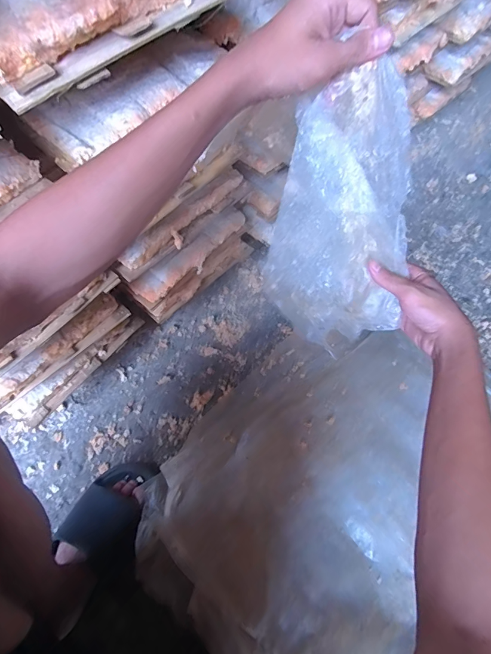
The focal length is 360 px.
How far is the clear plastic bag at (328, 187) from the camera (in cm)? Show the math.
Endpoints: (345, 73), (336, 356)
Actual span ≈ 29.4 cm
Span in the image = sqrt((345 - 336)^2 + (356 - 73)^2) = 283 px
Depth = focal length * actual span / span in the image = 360 * 29.4 / 283 = 37.4 cm
